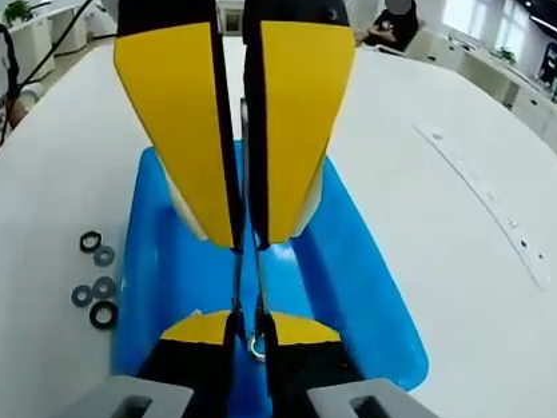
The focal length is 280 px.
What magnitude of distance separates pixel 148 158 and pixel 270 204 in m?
0.14

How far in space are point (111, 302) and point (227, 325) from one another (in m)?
0.10

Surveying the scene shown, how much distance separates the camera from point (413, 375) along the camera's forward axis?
9.2 centimetres

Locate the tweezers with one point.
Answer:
(259, 279)

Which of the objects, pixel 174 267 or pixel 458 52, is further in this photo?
pixel 458 52

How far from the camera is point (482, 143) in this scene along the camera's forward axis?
385 mm

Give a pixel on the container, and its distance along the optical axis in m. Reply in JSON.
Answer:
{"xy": [359, 287], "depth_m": 0.141}

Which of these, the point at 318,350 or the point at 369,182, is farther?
the point at 369,182

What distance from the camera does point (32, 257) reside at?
0.15 m

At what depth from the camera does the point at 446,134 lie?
0.38 m

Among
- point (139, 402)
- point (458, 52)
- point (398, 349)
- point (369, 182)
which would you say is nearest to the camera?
point (139, 402)

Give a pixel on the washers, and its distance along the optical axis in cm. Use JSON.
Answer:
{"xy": [100, 285], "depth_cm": 14.9}

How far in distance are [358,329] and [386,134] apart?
0.27 m

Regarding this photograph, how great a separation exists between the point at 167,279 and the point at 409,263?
171mm

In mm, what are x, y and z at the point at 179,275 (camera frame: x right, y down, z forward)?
(-60, 42, 163)

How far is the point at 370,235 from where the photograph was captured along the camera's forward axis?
0.14 metres

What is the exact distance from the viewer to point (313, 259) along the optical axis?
0.18 m

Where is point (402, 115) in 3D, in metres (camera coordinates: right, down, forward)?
(0.195, -0.140, 0.391)

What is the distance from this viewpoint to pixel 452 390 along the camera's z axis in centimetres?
12.8

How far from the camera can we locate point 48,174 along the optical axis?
203mm
